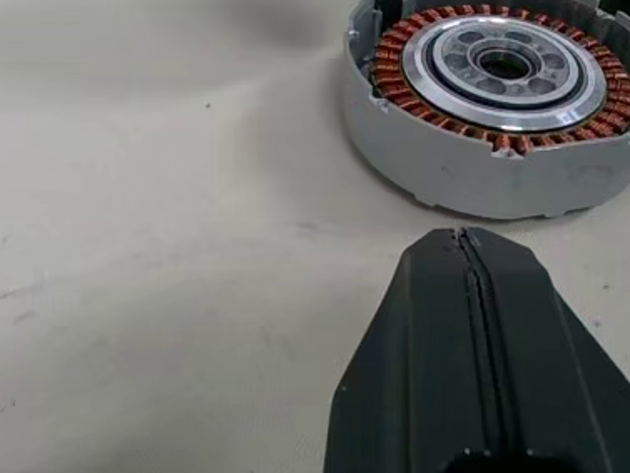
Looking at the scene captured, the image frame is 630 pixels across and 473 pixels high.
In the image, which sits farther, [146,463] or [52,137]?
[52,137]

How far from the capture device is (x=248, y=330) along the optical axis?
0.145 meters

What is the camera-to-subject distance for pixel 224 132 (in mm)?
192

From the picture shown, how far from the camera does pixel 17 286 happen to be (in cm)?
15.5

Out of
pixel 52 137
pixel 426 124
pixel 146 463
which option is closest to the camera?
pixel 146 463

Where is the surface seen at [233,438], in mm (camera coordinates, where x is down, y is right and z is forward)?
(38, -15, 128)

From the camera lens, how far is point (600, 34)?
0.193 metres

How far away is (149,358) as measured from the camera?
5.57 inches

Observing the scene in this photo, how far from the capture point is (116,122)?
0.194 m

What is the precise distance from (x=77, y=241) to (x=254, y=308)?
48mm

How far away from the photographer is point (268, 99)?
8.04 inches

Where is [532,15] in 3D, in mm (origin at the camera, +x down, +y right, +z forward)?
(-72, 71, 204)

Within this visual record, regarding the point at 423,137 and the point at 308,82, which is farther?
the point at 308,82

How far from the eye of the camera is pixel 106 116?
197 mm

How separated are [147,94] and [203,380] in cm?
10.2

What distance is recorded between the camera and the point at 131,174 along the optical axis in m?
0.179

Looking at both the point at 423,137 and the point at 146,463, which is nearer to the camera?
the point at 146,463

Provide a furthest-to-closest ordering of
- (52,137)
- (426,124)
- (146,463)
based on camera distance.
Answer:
(52,137) → (426,124) → (146,463)

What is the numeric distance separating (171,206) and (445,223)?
70 millimetres

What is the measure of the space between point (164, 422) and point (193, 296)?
3.0 cm

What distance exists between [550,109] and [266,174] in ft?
0.255

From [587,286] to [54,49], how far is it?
0.178 metres

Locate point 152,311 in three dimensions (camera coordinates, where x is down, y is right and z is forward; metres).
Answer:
(0.016, -0.035, 0.149)
